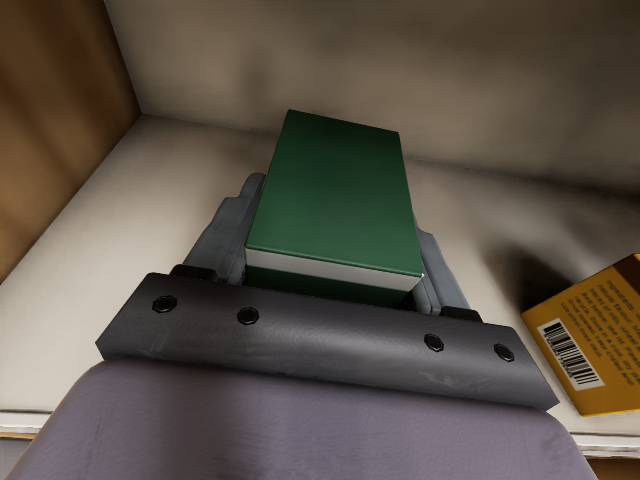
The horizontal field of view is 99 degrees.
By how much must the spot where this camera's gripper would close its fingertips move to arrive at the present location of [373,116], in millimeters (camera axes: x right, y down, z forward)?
(45, -95, 98)

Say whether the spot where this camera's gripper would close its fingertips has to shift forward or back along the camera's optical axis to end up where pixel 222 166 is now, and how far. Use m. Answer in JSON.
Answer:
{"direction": "forward", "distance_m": 0.074}

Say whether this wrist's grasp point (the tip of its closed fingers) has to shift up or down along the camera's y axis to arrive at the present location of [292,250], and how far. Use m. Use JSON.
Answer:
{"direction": "down", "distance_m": 0.020}

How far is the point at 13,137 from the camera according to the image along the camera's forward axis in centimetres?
14.1

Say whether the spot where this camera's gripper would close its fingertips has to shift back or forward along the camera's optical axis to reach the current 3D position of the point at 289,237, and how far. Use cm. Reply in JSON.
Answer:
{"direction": "back", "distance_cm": 6.4}

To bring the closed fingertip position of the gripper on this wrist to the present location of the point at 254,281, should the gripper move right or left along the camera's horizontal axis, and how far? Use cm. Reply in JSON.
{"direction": "left", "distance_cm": 2.8}

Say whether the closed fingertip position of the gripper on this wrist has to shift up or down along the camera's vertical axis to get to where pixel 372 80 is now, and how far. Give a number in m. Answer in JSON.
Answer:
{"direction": "up", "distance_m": 0.114}

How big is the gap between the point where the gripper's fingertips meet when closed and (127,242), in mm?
125

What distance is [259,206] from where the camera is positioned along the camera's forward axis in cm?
9.5

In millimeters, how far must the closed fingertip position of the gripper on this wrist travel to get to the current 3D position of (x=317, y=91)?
136

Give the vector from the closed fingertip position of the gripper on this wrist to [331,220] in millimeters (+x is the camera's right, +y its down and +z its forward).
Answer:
(0, 10, -56)

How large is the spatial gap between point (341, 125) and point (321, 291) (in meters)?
0.084

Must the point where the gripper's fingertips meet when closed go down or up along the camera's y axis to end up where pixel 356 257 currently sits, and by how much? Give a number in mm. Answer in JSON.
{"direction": "down", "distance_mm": 23}

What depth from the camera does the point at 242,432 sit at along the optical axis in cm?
4.3

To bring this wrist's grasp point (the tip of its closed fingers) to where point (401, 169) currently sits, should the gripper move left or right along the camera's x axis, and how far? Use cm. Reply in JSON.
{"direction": "right", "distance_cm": 3.3}

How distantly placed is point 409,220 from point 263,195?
5.5 cm

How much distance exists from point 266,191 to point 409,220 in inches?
2.13

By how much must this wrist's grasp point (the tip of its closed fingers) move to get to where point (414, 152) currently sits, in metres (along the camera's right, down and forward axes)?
(0.092, -0.071, 0.127)

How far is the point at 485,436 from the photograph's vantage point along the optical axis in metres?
0.049

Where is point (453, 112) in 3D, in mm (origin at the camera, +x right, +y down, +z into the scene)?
(119, -114, 246)
